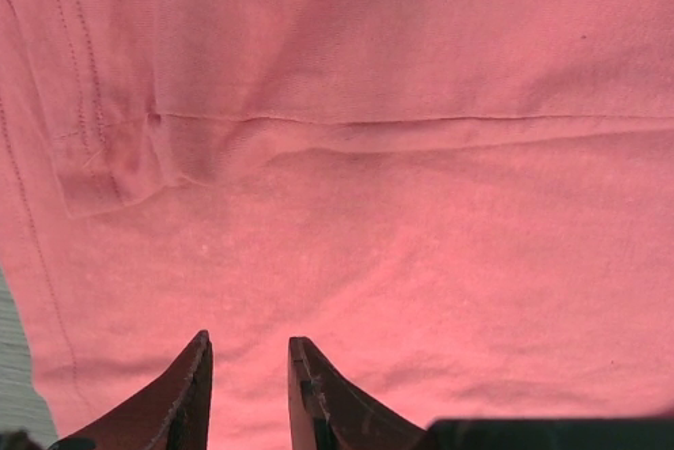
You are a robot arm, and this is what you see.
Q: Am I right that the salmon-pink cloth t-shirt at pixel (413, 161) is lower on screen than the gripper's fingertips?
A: No.
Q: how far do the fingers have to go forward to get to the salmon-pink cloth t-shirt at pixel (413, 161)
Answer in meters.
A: About 0.073 meters, forward only.
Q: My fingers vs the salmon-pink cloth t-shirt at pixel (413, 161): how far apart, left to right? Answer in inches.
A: Should be 2.3 inches to the right.
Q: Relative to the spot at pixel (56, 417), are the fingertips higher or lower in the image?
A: The fingertips are higher in the image.
